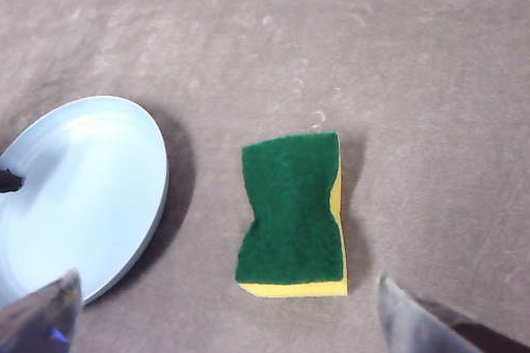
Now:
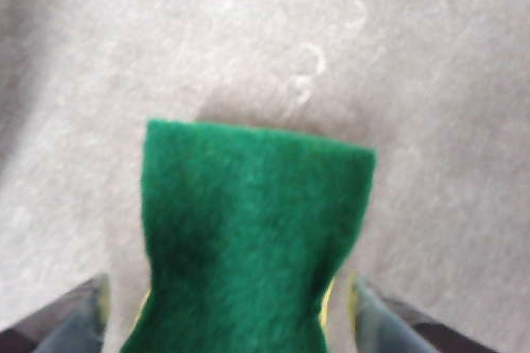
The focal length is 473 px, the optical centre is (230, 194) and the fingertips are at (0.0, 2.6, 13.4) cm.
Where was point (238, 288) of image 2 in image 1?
[289, 205]
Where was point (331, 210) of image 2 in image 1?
[322, 160]
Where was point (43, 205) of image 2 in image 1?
[206, 209]
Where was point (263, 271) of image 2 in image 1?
[297, 190]
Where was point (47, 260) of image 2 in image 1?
[211, 231]
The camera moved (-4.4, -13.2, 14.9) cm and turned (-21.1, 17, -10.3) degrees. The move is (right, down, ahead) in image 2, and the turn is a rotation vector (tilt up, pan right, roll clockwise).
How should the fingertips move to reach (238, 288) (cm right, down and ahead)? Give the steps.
Same point in image 1: (289, 205)
Lens distortion: small
Corrected for the turn = (289, 205) rotated by (21.1, -17, 10.3) degrees = (160, 21)
Disparity in y = 21 − 288 = -267 px
Pixels from centre = 21 − 194 = -173 px
Depth = (focal length × move down − pixels from centre × move ahead) ÷ disparity = (473 × (-13.2) − (-173) × 14.9) ÷ (-267) = (-6243.6 − (-2577.7)) ÷ (-267) = -3665.9 ÷ (-267) = 13.7 cm
Right of the camera = (x − centre x) × depth ÷ focal length = (238 − 230) × 13.7 ÷ 473 = 0.2 cm
Down from the camera = (y − centre y) × depth ÷ focal length = (288 − 194) × 13.7 ÷ 473 = 2.7 cm
From the fingertips = (right, down, depth) − fingertips = (0.2, 2.7, 13.7) − (0.0, 2.6, 13.4) = (0.2, 0.1, 0.3) cm
Between the fingers? yes
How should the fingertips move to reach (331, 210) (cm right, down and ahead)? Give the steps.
Same point in image 1: (322, 160)
Lens distortion: small
Corrected for the turn = (322, 160) rotated by (21.1, -17, 10.3) degrees = (203, -21)
Disparity in y = -21 − 210 = -231 px
Pixels from centre = -21 − 194 = -215 px
Depth = (focal length × move down − pixels from centre × move ahead) ÷ disparity = (473 × (-13.2) − (-215) × 14.9) ÷ (-231) = (-6243.6 − (-3203.5)) ÷ (-231) = -3040.1 ÷ (-231) = 13.2 cm
Right of the camera = (x − centre x) × depth ÷ focal length = (331 − 230) × 13.2 ÷ 473 = 2.8 cm
Down from the camera = (y − centre y) × depth ÷ focal length = (210 − 194) × 13.2 ÷ 473 = 0.4 cm
From the fingertips = (right, down, depth) − fingertips = (2.8, 0.4, 13.2) − (0.0, 2.6, 13.4) = (2.8, -2.2, -0.2) cm
Between the fingers? no
